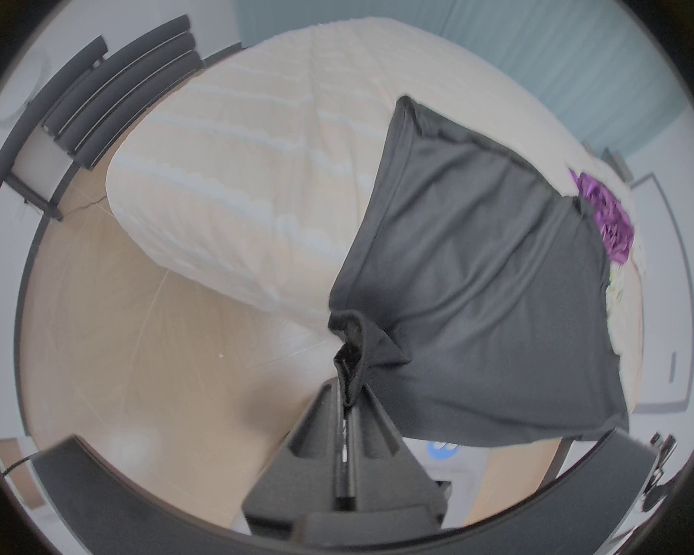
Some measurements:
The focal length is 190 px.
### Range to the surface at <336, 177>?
About 16.8 cm.

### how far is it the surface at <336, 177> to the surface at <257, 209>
About 7.6 cm.

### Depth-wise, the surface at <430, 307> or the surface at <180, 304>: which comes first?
The surface at <430, 307>.

